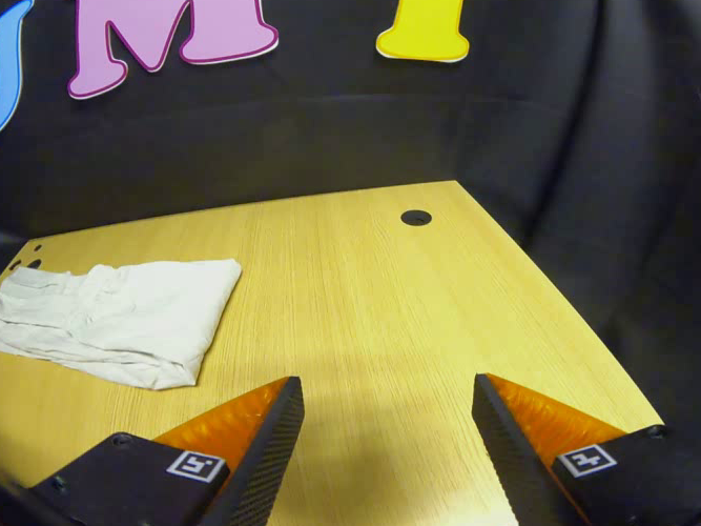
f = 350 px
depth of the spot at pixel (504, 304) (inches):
16.1
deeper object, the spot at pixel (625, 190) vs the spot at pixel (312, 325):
spot at pixel (625, 190)
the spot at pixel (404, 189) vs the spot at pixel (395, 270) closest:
spot at pixel (395, 270)
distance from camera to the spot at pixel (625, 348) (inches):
25.6
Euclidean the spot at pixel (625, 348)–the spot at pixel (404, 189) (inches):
29.9
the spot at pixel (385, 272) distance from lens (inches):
19.0
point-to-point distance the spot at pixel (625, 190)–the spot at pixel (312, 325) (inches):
26.5
